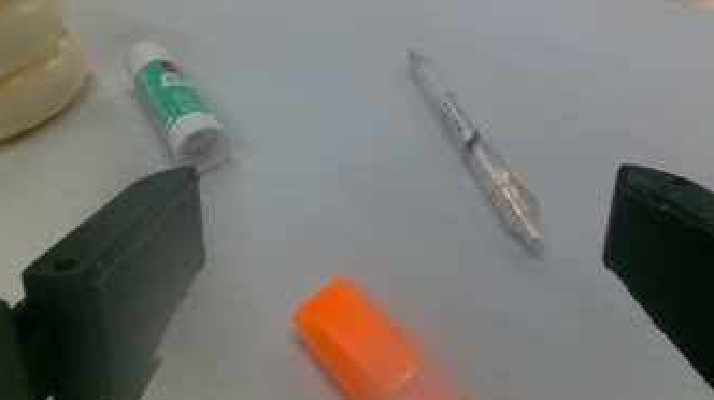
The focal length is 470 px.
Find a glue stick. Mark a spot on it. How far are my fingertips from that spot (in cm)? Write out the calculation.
Where the fingertips would meet: pixel (399, 181), depth ≈ 11.2 cm
Glue stick: pixel (188, 123), depth ≈ 20.9 cm
Ahead = object depth − fingertip depth = 20.9 − 11.2 = 9.7 cm
Right of the fingertips ≈ -8.7 cm
Down from the fingertips ≈ -2.0 cm
Straight-line distance = √(ahead² + right² + down²) = √(9.7² + (-8.7)² + (-2.0)²) = 13.2 cm
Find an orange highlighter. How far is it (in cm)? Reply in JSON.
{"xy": [381, 368], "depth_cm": 13.5}
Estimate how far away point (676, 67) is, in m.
0.270
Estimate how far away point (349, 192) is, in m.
0.208
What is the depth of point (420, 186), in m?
0.209
